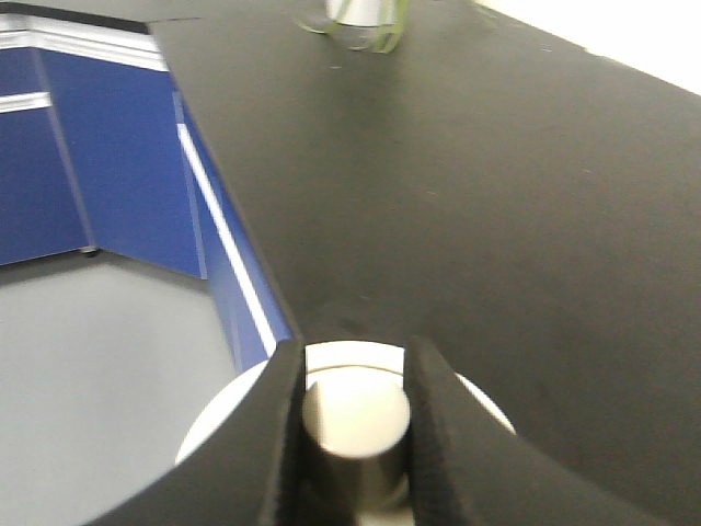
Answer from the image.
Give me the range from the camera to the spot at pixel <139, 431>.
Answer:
120.6 cm
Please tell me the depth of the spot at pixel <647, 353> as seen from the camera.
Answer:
40.7 cm
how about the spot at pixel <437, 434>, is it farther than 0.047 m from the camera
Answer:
yes
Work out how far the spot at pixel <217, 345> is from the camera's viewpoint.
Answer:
142.2 cm
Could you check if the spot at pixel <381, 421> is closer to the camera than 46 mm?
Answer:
no
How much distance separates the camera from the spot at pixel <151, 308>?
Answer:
152.4 cm
